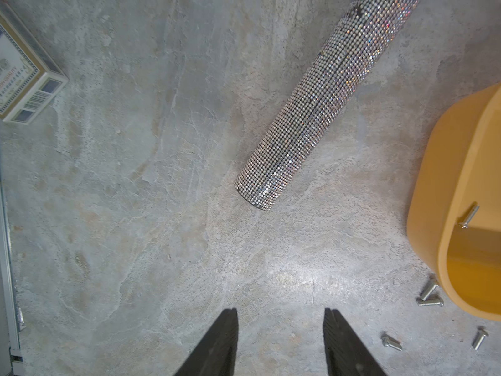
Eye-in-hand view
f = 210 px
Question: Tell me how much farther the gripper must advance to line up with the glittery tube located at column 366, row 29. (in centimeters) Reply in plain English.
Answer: In the pointing direction, the distance still to close between the jaws and the glittery tube located at column 366, row 29 is 10.6 centimeters.

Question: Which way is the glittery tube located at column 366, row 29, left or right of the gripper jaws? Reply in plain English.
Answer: To line up with the glittery tube located at column 366, row 29, the gripper must shift right.

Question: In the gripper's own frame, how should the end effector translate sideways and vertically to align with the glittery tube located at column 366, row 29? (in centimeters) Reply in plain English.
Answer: The alignment correction needed for the glittery tube located at column 366, row 29 in the gripper's own frame is 5.5 centimeters right and 11.7 centimeters up.

